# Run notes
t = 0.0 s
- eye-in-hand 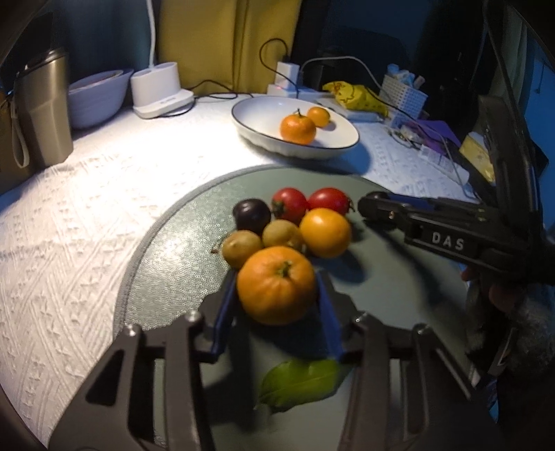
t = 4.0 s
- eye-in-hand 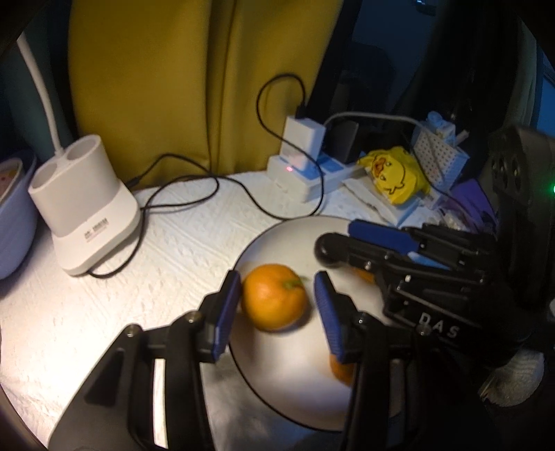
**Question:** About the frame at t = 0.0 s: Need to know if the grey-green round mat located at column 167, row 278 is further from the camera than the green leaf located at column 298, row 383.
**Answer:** yes

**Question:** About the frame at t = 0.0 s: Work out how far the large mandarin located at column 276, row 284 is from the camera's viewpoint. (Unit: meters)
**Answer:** approx. 0.094 meters

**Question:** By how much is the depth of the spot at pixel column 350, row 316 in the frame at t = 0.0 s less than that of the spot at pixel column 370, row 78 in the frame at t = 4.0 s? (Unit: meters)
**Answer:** 0.231 meters

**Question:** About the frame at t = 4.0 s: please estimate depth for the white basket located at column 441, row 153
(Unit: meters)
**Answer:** approx. 0.288 meters

